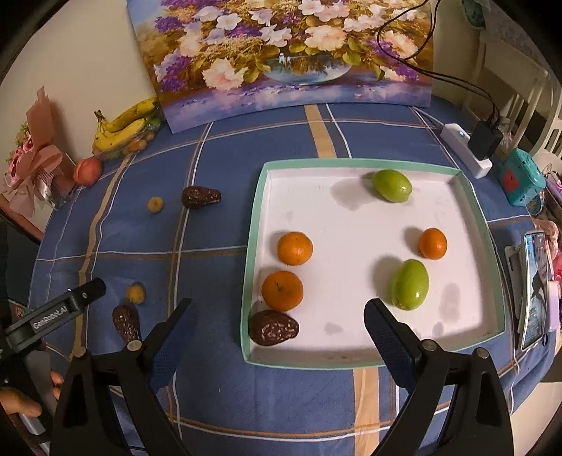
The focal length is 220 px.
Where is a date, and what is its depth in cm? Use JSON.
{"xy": [273, 328], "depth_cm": 17.9}
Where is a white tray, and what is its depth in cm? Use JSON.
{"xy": [351, 356], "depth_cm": 17.8}
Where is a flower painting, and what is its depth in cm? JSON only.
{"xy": [291, 56], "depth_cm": 28.4}
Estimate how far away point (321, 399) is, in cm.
16.3
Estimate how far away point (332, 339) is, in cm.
18.9
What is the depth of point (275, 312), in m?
0.19
